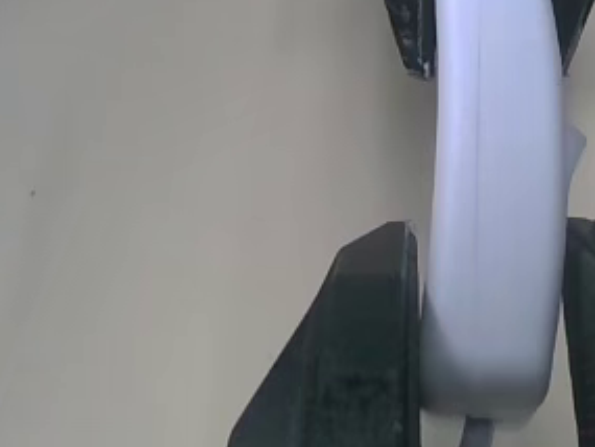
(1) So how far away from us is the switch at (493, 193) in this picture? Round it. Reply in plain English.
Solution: The switch at (493, 193) has a depth from the camera of 8 cm.
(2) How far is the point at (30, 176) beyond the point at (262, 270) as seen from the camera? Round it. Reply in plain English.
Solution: The distance from the camera to the point at (30, 176) exceeds that to the point at (262, 270) by 5 cm.
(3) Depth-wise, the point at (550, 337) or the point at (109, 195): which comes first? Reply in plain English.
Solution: Weighing the point at (550, 337) against the point at (109, 195) for camera distance, the nearer is the point at (550, 337).
